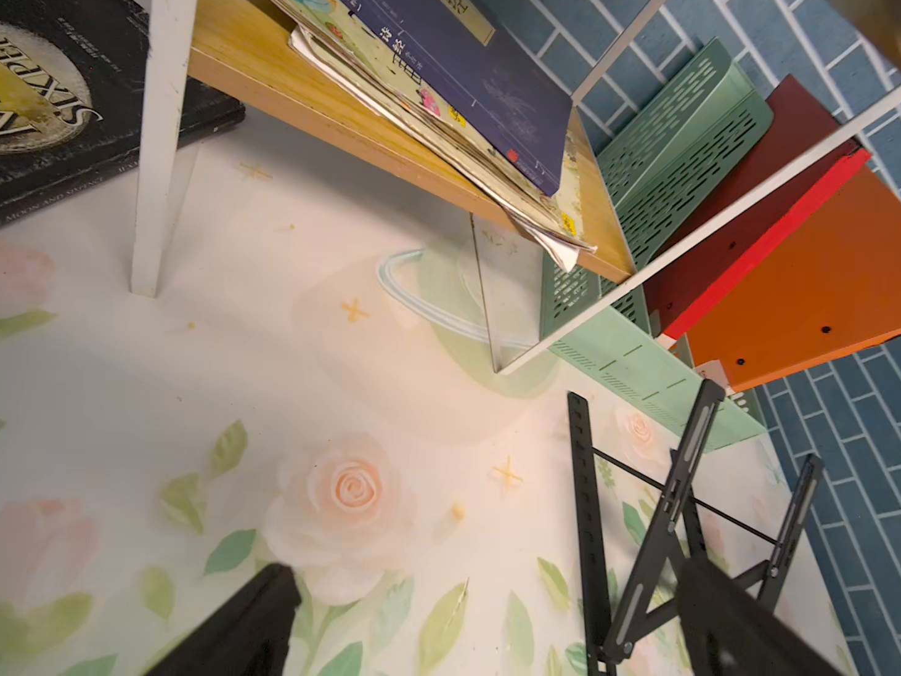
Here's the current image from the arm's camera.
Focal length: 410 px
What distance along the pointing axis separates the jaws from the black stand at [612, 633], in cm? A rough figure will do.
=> Something like 13 cm.
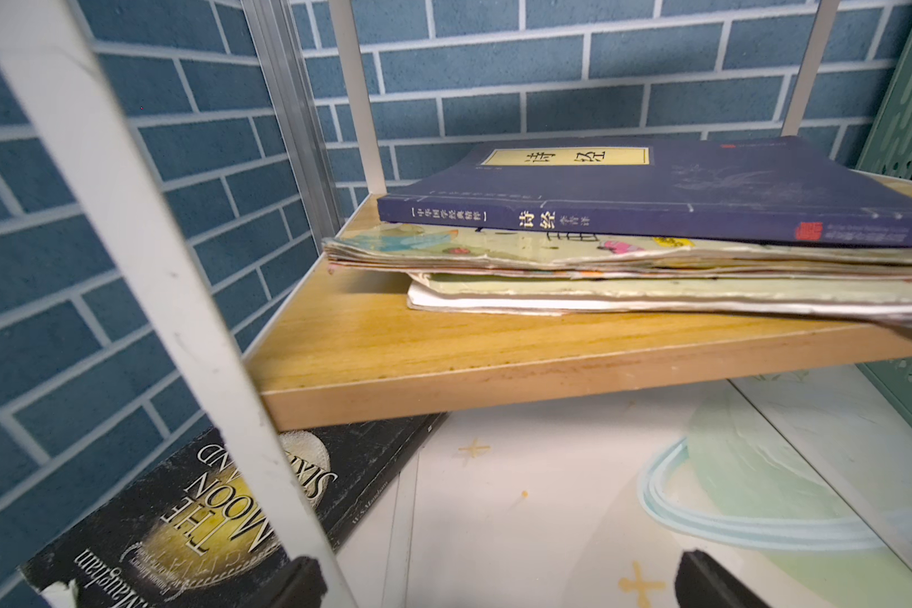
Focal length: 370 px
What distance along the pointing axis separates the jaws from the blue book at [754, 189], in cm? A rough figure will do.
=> Something like 9 cm.
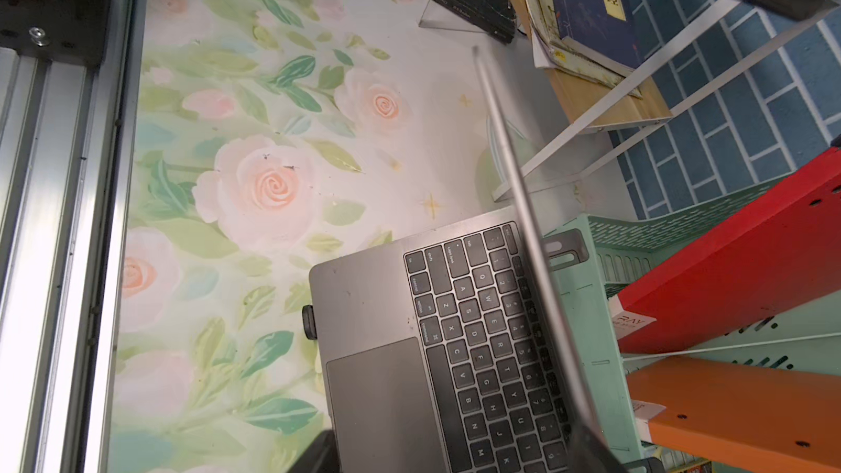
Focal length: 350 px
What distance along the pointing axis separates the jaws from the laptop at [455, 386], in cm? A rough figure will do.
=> Something like 15 cm.
